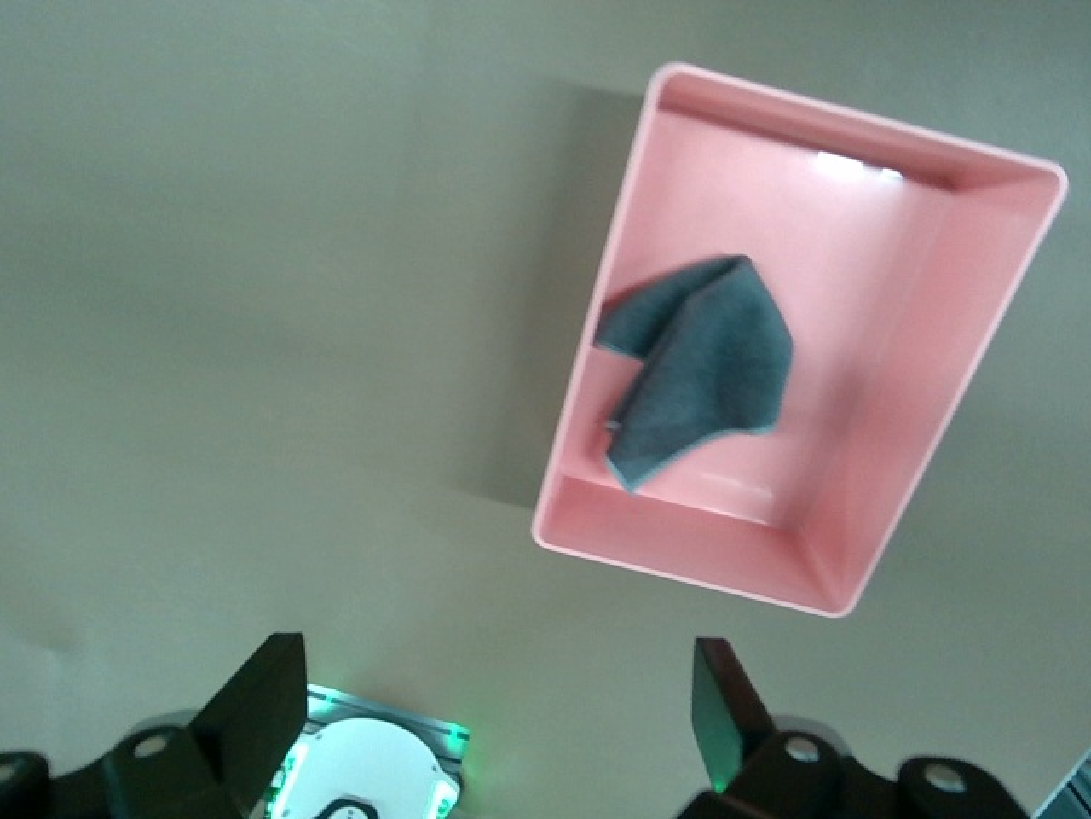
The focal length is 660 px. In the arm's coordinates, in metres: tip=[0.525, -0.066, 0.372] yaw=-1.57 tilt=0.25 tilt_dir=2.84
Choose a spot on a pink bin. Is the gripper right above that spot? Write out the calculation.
Pink bin: pixel (892, 234)
Spot straight below the gripper: (566, 322)
Offset right in the picture ~ 0.236 m
Offset up in the picture ~ 0.068 m
Picture right, in the arm's axes = (cos(yaw), sin(yaw)) = (cos(-1.57), sin(-1.57)) = (0.001, -1.000)
Picture up, in the arm's axes = (-sin(yaw), cos(yaw)) = (1.000, 0.001)
Move = offset right * picture right + offset up * picture up = 0.236 * (0.001, -1.000) + 0.068 * (1.000, 0.001) = (0.068, -0.236) m
Target = tip + move = (0.525, -0.066) + (0.068, -0.236) = (0.593, -0.302) m
Distance to move = sqrt(0.068**2 + (-0.236)**2) = 0.246 m
Lined up (within 0.02 m)? 0.246 >= 0.02, so no
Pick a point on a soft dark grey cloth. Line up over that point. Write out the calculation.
Soft dark grey cloth: pixel (706, 328)
Spot straight below the gripper: (566, 322)
Offset right in the picture ~ 0.103 m
Offset up in the picture ~ 0.003 m
Picture right, in the arm's axes = (cos(yaw), sin(yaw)) = (cos(-1.57), sin(-1.57)) = (0.001, -1.000)
Picture up, in the arm's axes = (-sin(yaw), cos(yaw)) = (1.000, 0.001)
Move = offset right * picture right + offset up * picture up = 0.103 * (0.001, -1.000) + 0.003 * (1.000, 0.001) = (0.003, -0.103) m
Target = tip + move = (0.525, -0.066) + (0.003, -0.103) = (0.528, -0.169) m
Distance to move = sqrt(0.003**2 + (-0.103)**2) = 0.103 m
Lined up to begin with (within 0.02 m)? 0.103 >= 0.02, so no
